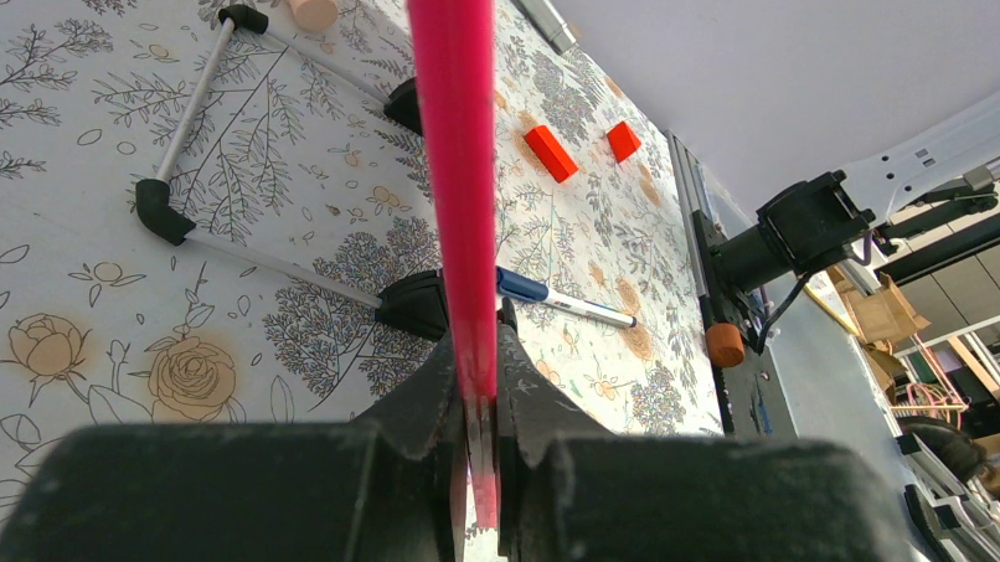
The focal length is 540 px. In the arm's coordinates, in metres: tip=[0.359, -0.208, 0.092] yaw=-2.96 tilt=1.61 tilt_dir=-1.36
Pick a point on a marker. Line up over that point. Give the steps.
Marker: pixel (519, 288)
Spot straight below the gripper: (336, 440)
Gap right in the picture ≈ 0.088 m
Gap up in the picture ≈ 0.117 m
Picture right, in the arm's axes = (cos(yaw), sin(yaw)) = (cos(-2.96), sin(-2.96)) = (-0.984, -0.181)
Picture up, in the arm's axes = (-sin(yaw), cos(yaw)) = (0.181, -0.984)
Move = gap right * picture right + gap up * picture up = 0.088 * (-0.984, -0.181) + 0.117 * (0.181, -0.984) = (-0.065, -0.131) m
Target = tip + move = (0.359, -0.208) + (-0.065, -0.131) = (0.294, -0.339) m
Distance to move = sqrt((-0.065)^2 + (-0.131)^2) = 0.146 m
Lined up before the move (within 0.02 m)? 0.146 >= 0.02, so no
